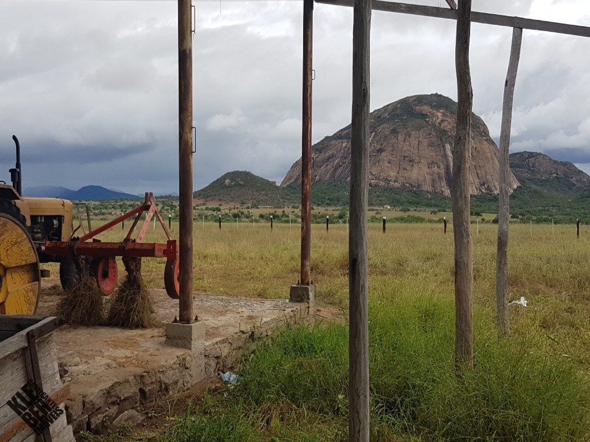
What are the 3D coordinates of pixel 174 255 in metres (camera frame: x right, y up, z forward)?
(-1.46, -0.42, 6.22)

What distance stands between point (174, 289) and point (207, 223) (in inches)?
1000

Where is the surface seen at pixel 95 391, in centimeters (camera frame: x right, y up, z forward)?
(-144, -123, 371)

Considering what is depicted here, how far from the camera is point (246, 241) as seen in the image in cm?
1725

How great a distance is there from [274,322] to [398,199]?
71.8m

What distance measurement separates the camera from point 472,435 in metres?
3.64

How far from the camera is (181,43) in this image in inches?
187

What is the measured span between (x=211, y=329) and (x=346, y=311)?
2090 mm

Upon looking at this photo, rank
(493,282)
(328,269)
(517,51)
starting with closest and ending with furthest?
(517,51), (493,282), (328,269)

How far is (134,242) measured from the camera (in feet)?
20.2

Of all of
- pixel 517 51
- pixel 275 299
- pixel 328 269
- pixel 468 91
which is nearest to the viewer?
pixel 468 91

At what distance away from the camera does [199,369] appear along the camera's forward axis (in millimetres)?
4906

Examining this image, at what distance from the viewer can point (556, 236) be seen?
858 inches

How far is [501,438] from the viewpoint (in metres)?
3.61

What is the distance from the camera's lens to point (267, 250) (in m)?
14.6

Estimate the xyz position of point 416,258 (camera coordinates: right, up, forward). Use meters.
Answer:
(3.17, -0.99, 13.41)

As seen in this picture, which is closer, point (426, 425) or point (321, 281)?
point (426, 425)

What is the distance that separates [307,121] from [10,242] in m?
4.08

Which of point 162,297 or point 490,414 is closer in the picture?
point 490,414

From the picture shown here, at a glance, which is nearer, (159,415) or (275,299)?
(159,415)

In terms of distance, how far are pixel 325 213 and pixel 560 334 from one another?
44086 mm

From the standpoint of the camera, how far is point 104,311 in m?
6.08

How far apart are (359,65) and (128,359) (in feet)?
10.3
